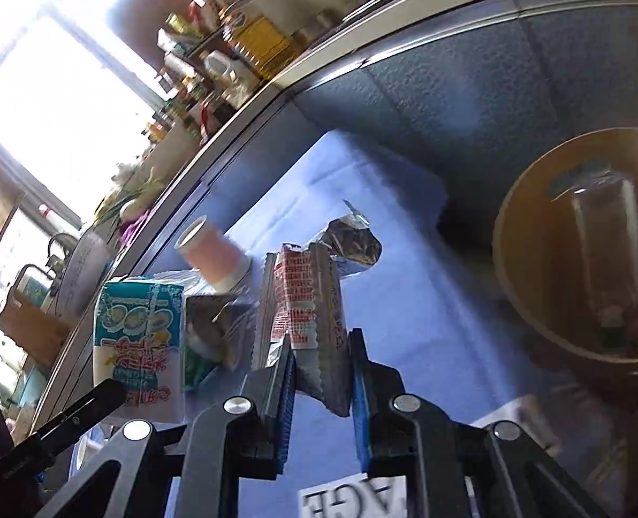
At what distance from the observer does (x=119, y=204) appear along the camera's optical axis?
117.1 cm

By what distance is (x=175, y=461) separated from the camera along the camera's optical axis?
0.208 feet

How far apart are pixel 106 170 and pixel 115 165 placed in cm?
11.9

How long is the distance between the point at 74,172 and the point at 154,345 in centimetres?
152.5

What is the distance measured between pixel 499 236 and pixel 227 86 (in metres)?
1.176

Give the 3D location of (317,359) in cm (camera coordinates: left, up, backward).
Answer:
(0.1, -3.3, -10.5)

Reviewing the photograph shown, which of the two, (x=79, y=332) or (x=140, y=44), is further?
(x=140, y=44)

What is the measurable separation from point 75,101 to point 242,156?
104.1 cm

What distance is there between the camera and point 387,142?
813 millimetres

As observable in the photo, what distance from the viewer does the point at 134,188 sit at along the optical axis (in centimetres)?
120.8

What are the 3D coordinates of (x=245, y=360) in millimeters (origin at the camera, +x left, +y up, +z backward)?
(75, -104, -317)

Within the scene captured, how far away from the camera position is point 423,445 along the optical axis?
61 mm

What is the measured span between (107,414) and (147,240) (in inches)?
31.23

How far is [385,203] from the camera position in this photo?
29.4cm

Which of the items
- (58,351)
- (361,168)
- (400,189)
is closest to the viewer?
(400,189)

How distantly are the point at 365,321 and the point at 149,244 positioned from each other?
2.676 feet

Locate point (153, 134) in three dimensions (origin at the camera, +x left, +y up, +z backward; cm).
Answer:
(73.3, 54.9, -124.3)

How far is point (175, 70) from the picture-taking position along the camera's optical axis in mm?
1155

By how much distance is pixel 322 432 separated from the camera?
208 millimetres

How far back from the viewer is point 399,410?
0.242ft

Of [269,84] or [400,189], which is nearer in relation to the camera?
[400,189]

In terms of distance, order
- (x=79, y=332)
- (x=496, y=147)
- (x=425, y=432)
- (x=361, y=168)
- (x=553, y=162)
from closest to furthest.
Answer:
(x=425, y=432) < (x=553, y=162) < (x=361, y=168) < (x=496, y=147) < (x=79, y=332)

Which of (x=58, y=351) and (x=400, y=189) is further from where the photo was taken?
(x=58, y=351)
